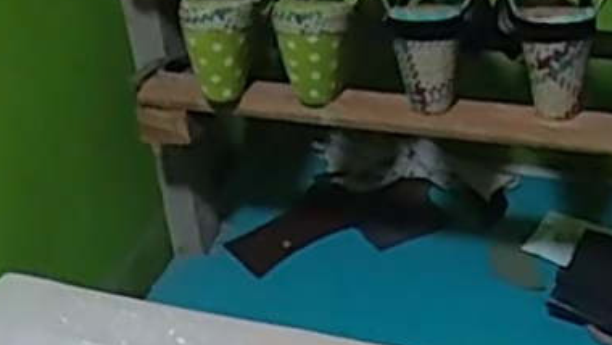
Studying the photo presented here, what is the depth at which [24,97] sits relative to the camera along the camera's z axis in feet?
2.914

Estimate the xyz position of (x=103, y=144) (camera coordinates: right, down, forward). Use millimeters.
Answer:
(-199, -28, 1002)

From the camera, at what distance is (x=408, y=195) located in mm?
1191

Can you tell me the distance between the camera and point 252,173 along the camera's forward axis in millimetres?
1248

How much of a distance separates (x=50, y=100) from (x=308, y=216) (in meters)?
0.380

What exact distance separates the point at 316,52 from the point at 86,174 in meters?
0.290

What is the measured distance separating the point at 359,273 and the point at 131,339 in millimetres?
356

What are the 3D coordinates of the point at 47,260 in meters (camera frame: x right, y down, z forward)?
(-0.238, 0.081, 0.936)

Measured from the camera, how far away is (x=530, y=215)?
1131mm

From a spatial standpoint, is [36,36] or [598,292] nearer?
[36,36]

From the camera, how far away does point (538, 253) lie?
42.17 inches

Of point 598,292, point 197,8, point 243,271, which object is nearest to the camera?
point 197,8

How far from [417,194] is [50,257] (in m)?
0.449

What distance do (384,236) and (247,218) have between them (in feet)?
0.514

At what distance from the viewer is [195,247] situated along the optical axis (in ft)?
3.598

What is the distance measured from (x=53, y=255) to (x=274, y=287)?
25.7cm

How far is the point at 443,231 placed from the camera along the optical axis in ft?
3.665

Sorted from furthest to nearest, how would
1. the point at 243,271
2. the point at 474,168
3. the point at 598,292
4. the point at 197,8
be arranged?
the point at 474,168, the point at 243,271, the point at 598,292, the point at 197,8

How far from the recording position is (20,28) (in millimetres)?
864

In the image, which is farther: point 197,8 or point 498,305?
point 498,305

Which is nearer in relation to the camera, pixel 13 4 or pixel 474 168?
pixel 13 4

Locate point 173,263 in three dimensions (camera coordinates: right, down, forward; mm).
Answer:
(-144, 99, 1105)

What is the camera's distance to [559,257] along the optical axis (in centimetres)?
106.1
